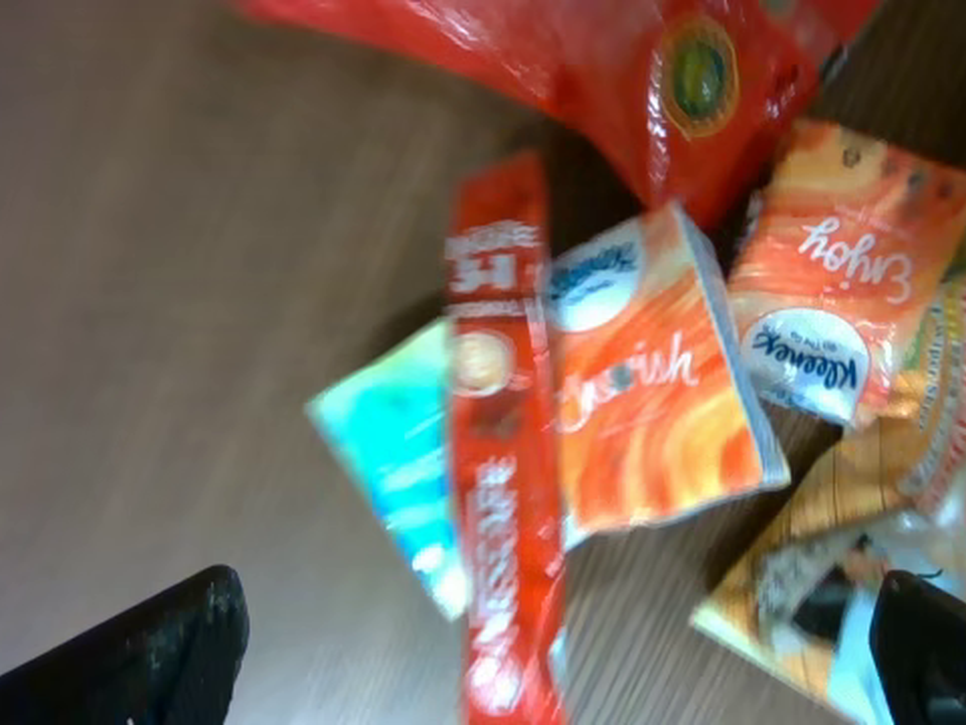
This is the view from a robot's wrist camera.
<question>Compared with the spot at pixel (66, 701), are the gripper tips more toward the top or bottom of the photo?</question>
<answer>The gripper tips are nearer the top of the photo than the spot at pixel (66, 701).</answer>
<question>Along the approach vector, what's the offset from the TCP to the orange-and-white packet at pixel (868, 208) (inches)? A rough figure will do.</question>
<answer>4 in from the fingertips.</answer>
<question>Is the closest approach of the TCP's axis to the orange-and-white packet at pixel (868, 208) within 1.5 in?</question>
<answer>nope</answer>
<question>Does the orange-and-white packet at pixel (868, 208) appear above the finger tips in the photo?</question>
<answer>Yep.</answer>
